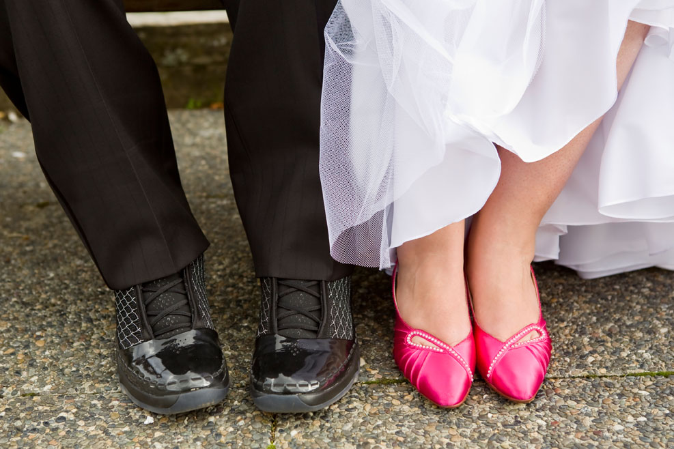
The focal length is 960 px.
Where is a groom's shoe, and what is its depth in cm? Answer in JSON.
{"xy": [169, 344], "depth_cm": 99.6}
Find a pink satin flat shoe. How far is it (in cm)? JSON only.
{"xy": [434, 363], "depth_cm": 101.2}
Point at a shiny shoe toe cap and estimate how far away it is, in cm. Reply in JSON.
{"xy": [177, 361], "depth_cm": 97.4}
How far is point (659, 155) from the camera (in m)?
1.039
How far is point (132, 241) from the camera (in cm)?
100.9
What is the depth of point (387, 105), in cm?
94.6
